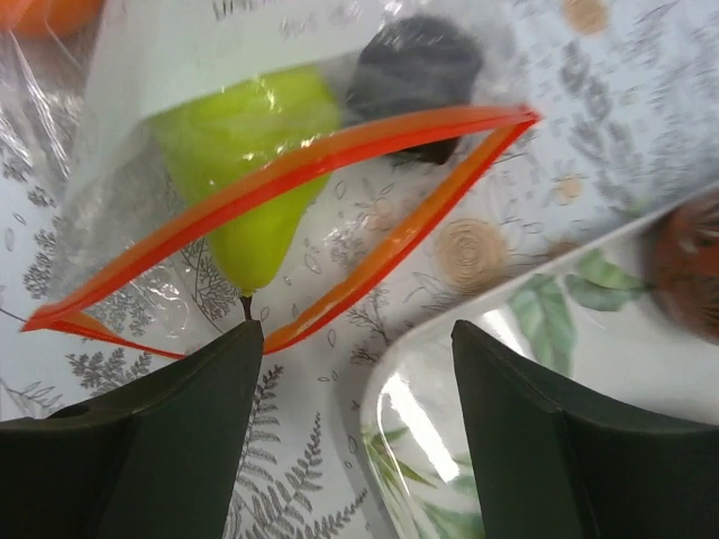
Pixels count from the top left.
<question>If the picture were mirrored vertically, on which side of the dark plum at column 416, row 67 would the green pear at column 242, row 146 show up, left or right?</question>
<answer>left</answer>
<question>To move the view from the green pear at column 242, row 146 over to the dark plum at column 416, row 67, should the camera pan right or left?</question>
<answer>right</answer>
